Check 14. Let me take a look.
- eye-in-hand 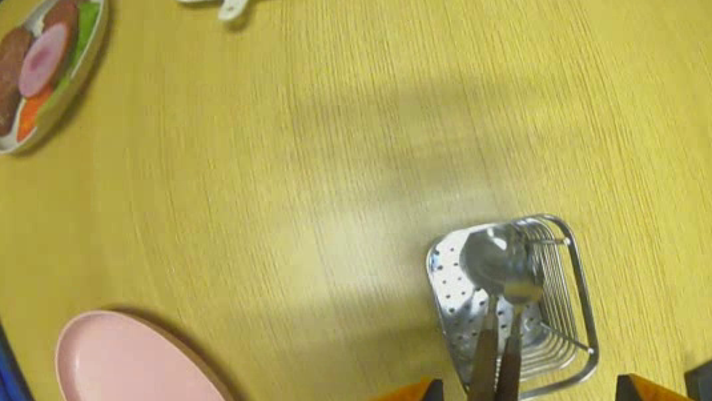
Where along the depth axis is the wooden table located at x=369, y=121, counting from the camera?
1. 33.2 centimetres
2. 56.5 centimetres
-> 1. 33.2 centimetres
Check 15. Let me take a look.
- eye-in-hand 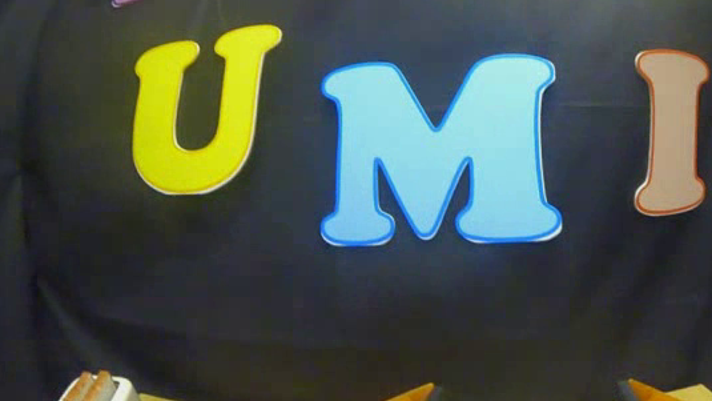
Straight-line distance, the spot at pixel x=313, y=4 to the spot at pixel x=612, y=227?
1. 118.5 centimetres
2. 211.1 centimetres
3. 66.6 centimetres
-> 3. 66.6 centimetres
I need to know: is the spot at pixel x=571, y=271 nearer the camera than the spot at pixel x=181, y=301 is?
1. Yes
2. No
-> 1. Yes
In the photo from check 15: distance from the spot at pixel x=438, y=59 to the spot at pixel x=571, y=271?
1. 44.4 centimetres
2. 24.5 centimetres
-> 1. 44.4 centimetres
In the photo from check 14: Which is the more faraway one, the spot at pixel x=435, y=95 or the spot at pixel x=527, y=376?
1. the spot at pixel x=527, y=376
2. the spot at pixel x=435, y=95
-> 2. the spot at pixel x=435, y=95
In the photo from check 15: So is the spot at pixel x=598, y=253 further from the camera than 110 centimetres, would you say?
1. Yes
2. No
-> 2. No
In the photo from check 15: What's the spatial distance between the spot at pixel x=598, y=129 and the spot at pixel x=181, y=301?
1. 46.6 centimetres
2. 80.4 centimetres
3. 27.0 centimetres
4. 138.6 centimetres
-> 2. 80.4 centimetres
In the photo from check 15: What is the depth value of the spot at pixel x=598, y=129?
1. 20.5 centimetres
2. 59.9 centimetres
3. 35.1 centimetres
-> 2. 59.9 centimetres
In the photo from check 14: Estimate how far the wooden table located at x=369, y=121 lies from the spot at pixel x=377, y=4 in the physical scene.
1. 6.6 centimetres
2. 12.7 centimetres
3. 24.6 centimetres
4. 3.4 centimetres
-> 2. 12.7 centimetres
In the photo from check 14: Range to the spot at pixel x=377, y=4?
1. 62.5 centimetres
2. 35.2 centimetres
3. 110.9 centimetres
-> 2. 35.2 centimetres
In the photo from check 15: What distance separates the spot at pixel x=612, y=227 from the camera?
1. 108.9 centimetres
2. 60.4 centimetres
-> 2. 60.4 centimetres
